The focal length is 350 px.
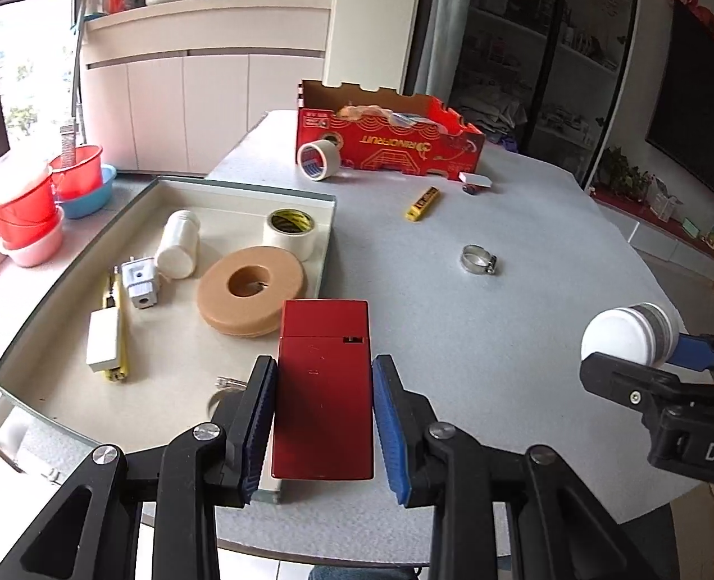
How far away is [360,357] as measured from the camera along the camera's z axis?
12.1cm

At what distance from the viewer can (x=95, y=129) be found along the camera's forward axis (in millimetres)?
1175

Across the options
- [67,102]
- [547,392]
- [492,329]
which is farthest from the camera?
[67,102]

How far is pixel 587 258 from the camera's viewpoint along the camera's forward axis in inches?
17.09

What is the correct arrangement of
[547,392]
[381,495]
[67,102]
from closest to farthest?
[381,495], [547,392], [67,102]

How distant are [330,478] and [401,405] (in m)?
0.036

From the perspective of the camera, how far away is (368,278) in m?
0.319

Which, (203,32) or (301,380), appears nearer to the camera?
(301,380)

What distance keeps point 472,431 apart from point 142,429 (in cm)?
21.8

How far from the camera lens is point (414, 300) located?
0.307 m

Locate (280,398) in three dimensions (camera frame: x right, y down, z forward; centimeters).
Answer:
(-2.5, 3.6, 10.9)

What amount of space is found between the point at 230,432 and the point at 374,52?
3.820 ft

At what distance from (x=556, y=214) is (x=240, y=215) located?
1.681 ft

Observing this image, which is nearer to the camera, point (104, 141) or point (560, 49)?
point (560, 49)

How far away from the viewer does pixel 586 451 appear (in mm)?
211

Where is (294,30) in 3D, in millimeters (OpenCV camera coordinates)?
(-201, -928, 962)

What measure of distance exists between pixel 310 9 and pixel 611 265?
1181 mm

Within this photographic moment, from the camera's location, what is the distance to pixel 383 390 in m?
0.099

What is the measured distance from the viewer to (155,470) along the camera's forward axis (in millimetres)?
63

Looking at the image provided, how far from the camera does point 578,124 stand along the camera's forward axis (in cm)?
138.1

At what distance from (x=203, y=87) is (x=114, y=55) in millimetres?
486

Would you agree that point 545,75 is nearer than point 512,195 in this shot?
No

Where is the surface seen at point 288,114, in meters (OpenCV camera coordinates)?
(-0.140, -0.374, 0.659)
